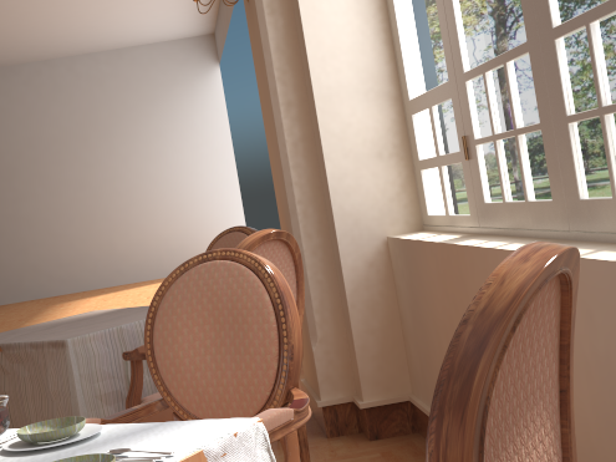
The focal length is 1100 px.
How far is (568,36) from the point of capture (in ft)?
8.57

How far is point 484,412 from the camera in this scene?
3.45ft

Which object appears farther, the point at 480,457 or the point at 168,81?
the point at 168,81

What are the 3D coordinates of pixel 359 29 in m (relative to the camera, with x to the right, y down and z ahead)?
(0.20, -0.80, 4.43)

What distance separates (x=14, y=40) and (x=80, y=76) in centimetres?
243

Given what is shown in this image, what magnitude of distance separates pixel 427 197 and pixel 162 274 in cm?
1482

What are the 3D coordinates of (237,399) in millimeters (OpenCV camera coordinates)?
(-153, 362, 2372)

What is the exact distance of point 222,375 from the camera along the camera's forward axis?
2382mm

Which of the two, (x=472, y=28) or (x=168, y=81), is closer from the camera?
(x=472, y=28)

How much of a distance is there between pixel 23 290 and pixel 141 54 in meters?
4.52

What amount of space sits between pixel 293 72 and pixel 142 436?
118 inches

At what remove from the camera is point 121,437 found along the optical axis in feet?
5.85

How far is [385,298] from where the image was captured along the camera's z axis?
14.6 ft

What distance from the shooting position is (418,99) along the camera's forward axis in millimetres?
4166

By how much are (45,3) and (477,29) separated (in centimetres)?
1165

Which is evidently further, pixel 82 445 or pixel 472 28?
pixel 472 28

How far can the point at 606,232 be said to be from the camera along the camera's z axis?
2.55 meters

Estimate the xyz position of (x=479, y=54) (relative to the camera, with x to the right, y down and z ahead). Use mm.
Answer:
(510, -527, 3330)

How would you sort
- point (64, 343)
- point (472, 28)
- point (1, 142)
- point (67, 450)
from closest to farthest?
point (67, 450) < point (472, 28) < point (64, 343) < point (1, 142)

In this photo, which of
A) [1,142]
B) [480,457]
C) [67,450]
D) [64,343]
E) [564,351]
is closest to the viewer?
[480,457]

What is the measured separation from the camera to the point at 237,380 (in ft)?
7.76

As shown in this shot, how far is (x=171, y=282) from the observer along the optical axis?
2.48 metres

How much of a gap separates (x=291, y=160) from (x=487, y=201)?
1.26 meters
